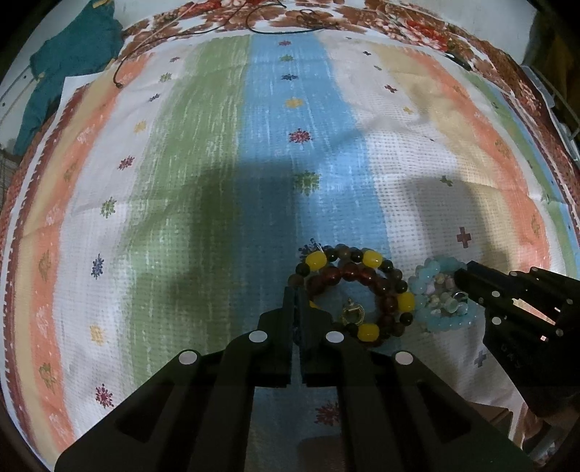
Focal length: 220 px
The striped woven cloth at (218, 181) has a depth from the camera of 17.4 cm.
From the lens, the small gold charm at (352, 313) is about 14.4 cm away.
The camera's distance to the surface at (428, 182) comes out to 17.7 cm.
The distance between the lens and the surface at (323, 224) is 16.4 cm.
